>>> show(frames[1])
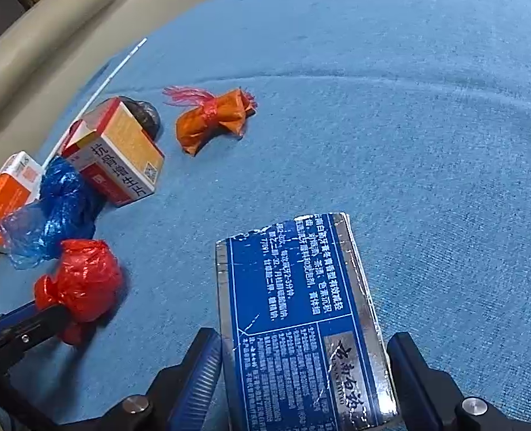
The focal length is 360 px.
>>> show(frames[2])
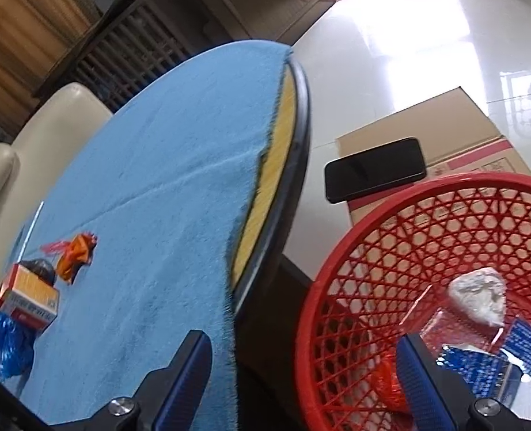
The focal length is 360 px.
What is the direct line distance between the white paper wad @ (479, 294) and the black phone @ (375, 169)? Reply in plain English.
Straight-line distance, the white paper wad @ (479, 294) to the black phone @ (375, 169): 239 mm.
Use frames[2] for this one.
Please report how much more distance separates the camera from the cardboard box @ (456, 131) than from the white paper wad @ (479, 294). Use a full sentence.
The cardboard box @ (456, 131) is farther from the camera than the white paper wad @ (479, 294) by 160 mm.
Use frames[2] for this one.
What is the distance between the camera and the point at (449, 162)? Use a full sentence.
The point at (449, 162) lies at roughly 413 mm from the camera.
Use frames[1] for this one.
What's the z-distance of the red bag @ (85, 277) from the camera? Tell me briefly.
The red bag @ (85, 277) is at a depth of 206 mm.
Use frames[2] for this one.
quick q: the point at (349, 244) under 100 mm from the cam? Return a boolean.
false
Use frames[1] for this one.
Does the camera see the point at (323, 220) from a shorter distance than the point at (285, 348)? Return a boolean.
false
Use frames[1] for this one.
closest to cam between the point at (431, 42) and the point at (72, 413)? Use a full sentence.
In the comparison between the point at (431, 42) and the point at (72, 413), the closer to the camera is the point at (72, 413).
